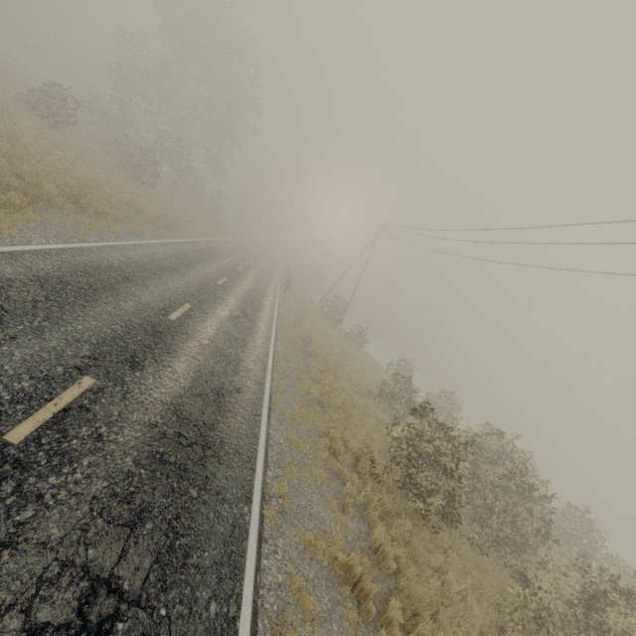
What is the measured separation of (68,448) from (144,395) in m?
1.84

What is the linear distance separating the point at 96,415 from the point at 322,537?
4844mm

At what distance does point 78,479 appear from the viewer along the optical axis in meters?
4.06

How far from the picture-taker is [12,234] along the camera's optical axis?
8.33 meters

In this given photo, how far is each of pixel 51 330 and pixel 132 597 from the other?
478 cm

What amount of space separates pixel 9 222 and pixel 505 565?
18.8m

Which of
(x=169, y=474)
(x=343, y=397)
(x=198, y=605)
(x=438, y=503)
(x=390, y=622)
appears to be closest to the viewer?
(x=198, y=605)

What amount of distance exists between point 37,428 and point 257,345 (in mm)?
8702

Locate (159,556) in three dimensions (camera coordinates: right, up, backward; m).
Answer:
(-1.98, -2.98, -3.97)

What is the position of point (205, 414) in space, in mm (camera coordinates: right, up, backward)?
(-2440, -2096, -6879)

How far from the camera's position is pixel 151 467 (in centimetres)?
492

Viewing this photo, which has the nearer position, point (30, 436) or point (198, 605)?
point (198, 605)

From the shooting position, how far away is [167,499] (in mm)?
4672

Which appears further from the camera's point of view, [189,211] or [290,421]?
[189,211]

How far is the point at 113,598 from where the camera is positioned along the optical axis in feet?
11.0

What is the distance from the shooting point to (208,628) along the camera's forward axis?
3715mm

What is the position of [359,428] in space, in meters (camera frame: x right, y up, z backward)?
(1.58, -4.25, -12.20)

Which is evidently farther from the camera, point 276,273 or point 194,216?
point 276,273

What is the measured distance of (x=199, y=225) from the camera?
3133 cm

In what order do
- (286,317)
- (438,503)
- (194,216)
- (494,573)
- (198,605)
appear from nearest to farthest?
(198,605) → (438,503) → (494,573) → (286,317) → (194,216)

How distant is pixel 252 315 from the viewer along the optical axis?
15898 millimetres

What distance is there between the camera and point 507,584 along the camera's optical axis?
30.6ft
